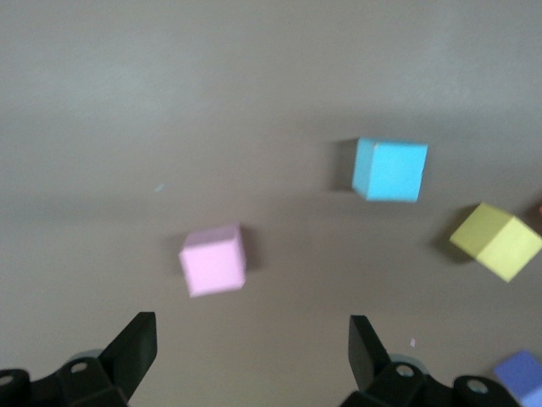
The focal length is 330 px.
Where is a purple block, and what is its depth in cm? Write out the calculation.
Position in the image: (212, 256)
Opposite edges: (207, 229), (218, 292)
Size in the image = √((218 − 207)² + (292 − 229)²) = 64 px
Physical size ≈ 8.0 cm
Distance from the camera = focal length × physical size / size in the image = 330 × 8.0 / 64 = 41.2 cm
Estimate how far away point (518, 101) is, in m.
0.400
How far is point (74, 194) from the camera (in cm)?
40.8
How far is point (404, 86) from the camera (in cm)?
38.8
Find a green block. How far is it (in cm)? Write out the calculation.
Position in the image: (492, 235)
Opposite edges: (481, 263), (514, 216)
Size in the image = √((514 − 481)² + (263 − 216)²) = 57 px
Physical size ≈ 6.7 cm
Distance from the camera = focal length × physical size / size in the image = 330 × 6.7 / 57 = 38.8 cm
